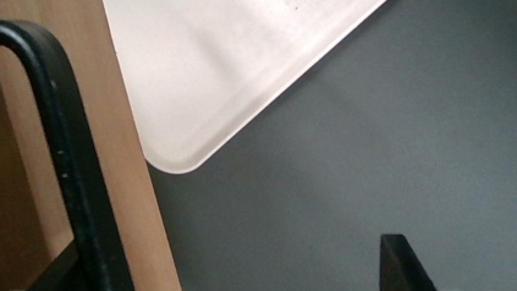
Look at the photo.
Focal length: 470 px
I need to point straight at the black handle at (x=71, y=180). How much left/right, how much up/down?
Before approaching the black handle at (x=71, y=180), the arm must first move 4.1 centimetres left and 3.2 centimetres up.
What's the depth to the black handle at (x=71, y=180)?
In this image, the depth of the black handle at (x=71, y=180) is roughly 12.3 centimetres.
